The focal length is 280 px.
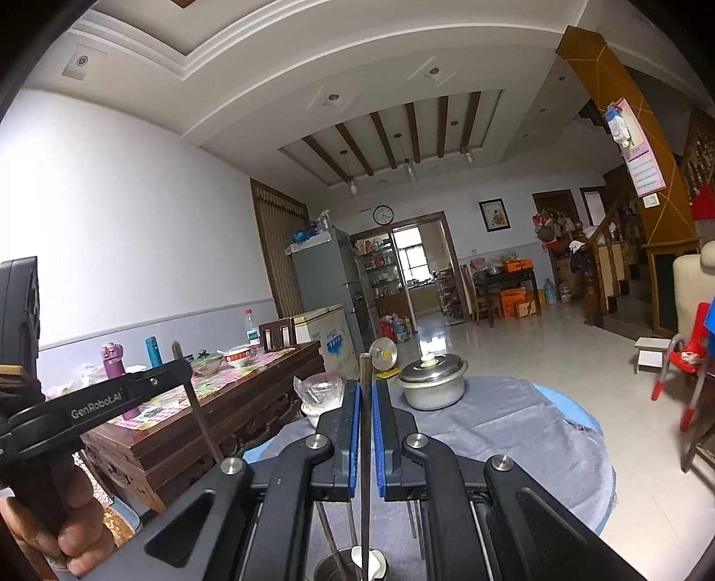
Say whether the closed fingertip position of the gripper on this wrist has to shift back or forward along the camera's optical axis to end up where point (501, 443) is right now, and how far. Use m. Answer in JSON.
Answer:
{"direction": "forward", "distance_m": 0.349}

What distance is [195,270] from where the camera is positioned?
1827 mm

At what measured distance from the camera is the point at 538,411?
530mm

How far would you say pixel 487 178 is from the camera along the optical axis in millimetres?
4258

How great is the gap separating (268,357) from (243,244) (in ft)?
5.978

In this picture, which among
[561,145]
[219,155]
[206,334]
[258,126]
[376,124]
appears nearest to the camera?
[206,334]

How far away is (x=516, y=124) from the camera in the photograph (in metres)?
2.687

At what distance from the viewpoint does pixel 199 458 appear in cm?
51.4

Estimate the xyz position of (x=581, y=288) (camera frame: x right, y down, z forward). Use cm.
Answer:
(369.4, -45.8, 355.0)

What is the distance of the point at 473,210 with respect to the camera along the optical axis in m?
4.459

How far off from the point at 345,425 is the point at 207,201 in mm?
2594

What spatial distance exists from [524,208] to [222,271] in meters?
4.953

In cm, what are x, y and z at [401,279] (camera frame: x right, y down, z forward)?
(71.1, -65.9, 504.4)

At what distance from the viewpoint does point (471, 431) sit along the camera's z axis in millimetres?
560

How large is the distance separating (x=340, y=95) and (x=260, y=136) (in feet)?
2.897

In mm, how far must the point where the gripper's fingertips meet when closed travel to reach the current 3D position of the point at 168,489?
610

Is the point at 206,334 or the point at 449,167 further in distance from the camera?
the point at 449,167

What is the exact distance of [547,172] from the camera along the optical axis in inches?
152.57

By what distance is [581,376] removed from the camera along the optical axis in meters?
1.543

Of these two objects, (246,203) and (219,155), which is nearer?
(219,155)

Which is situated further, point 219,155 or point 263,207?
point 263,207

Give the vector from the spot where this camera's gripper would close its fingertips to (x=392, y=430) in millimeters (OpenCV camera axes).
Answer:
(9, 3, -41)

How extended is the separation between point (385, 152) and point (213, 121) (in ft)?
8.030

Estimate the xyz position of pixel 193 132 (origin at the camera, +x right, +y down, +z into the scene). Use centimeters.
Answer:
(-146.8, -158.2, 165.1)

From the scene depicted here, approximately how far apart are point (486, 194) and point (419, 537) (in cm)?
524.5

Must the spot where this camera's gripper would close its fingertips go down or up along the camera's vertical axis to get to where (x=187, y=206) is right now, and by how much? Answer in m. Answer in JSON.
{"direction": "up", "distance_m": 0.913}

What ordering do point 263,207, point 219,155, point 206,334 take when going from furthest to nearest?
point 263,207, point 219,155, point 206,334
